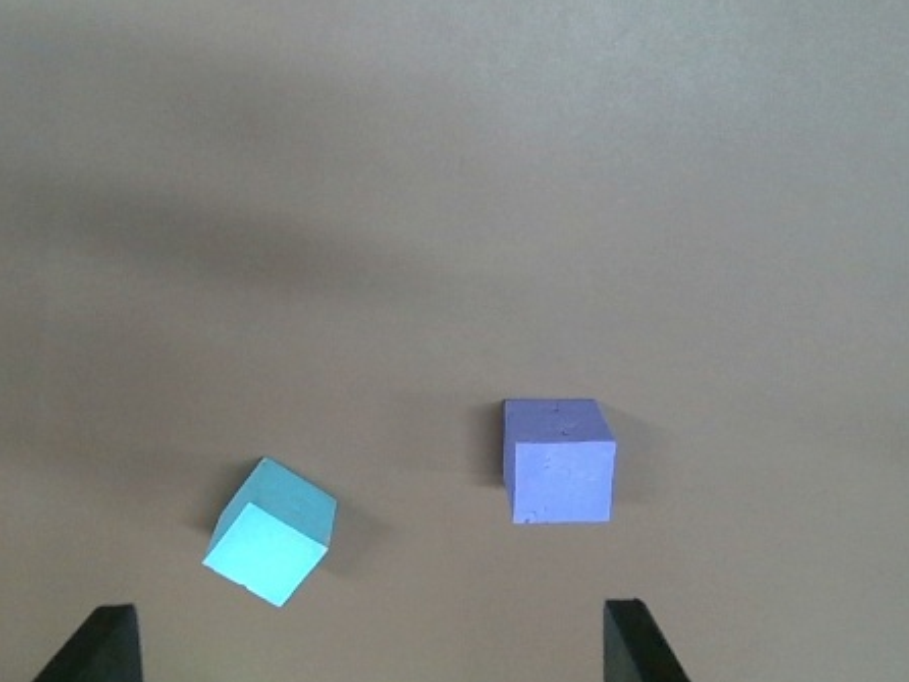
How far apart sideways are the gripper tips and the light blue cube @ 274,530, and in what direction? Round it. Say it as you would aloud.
eight centimetres to the left

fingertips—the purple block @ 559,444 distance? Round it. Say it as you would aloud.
thirty-three centimetres

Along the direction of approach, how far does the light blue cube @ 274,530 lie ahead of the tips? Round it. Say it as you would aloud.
thirty-three centimetres

